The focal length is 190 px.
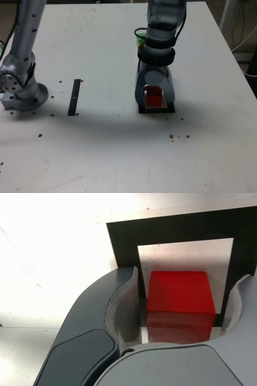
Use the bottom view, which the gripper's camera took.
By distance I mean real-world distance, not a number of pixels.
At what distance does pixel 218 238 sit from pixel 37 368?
0.31 metres

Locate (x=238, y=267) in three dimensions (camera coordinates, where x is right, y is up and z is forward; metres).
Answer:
(0.077, 0.015, 0.127)

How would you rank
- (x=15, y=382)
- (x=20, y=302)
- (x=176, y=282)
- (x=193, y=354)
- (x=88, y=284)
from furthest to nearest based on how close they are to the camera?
(x=15, y=382) > (x=20, y=302) > (x=88, y=284) > (x=176, y=282) > (x=193, y=354)

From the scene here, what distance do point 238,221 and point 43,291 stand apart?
6.46 inches

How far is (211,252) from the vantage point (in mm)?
123

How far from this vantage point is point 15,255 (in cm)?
15.3

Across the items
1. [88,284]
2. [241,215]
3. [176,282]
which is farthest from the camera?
[88,284]

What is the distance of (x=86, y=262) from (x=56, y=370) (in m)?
0.10

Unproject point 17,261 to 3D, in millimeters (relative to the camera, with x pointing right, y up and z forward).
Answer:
(-92, 23, 157)

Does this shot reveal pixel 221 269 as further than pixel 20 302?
No

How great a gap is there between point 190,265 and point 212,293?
0.03 meters

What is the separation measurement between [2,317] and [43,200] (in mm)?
158

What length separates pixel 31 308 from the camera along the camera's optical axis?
196mm

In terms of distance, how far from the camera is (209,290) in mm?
118

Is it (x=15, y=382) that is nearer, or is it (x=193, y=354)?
(x=193, y=354)

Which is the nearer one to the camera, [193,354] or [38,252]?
[193,354]

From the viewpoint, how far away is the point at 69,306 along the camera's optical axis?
0.605ft

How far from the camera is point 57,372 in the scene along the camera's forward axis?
63 mm

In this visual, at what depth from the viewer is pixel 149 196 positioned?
10.7 cm

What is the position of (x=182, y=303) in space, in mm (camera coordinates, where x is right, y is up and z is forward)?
(33, -8, 113)

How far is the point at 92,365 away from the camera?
64 mm

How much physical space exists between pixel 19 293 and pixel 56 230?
0.292 feet

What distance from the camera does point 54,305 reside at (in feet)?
0.61
